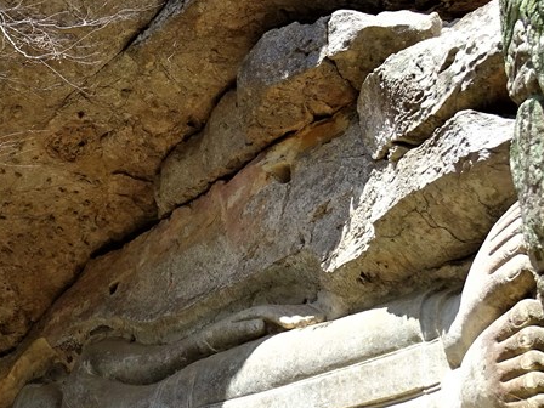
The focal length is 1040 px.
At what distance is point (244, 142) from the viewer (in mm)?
5878

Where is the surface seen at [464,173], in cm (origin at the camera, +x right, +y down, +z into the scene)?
(76, -13, 426)

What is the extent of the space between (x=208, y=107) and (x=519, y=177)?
139 inches

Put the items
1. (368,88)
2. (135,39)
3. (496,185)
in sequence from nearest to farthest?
(496,185) < (368,88) < (135,39)

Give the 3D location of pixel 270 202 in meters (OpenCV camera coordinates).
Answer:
(-0.01, -0.01, 5.67)

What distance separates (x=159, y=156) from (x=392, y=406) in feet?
8.58

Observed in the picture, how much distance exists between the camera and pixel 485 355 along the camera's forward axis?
3903 mm

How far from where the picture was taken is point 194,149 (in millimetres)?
6304

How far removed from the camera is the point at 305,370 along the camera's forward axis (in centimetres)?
489

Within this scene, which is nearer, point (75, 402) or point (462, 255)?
point (462, 255)

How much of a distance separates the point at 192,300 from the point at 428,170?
1968 mm

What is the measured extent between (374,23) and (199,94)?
54.2 inches

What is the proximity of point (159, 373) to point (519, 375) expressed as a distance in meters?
2.62

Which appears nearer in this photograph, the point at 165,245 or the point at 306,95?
the point at 306,95

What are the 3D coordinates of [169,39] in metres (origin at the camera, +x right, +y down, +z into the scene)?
(-0.58, -0.93, 5.84)

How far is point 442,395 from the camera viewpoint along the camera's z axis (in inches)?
167

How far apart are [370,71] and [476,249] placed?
1146mm

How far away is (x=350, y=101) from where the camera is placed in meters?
5.43

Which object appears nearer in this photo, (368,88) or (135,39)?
(368,88)

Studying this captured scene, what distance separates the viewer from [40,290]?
715cm

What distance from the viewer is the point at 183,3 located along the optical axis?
18.7 feet

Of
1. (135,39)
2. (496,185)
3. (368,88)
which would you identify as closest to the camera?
(496,185)

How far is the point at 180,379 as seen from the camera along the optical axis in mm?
5563
